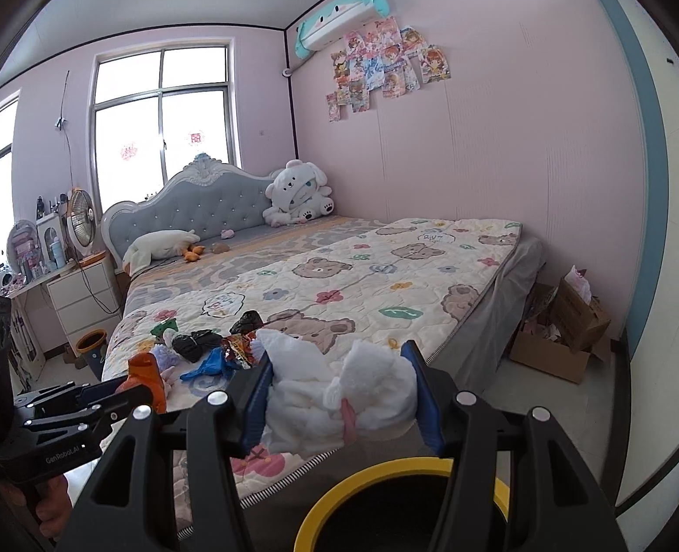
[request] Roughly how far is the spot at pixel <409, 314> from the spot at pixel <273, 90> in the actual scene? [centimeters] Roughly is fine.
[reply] 284
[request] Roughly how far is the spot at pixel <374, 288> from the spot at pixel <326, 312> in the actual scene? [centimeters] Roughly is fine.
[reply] 19
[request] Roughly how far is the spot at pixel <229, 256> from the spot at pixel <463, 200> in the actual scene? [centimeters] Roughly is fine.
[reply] 148
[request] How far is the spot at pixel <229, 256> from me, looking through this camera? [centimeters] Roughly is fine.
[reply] 151
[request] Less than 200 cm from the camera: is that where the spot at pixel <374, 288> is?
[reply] yes
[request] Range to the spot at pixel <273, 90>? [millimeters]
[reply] 2332
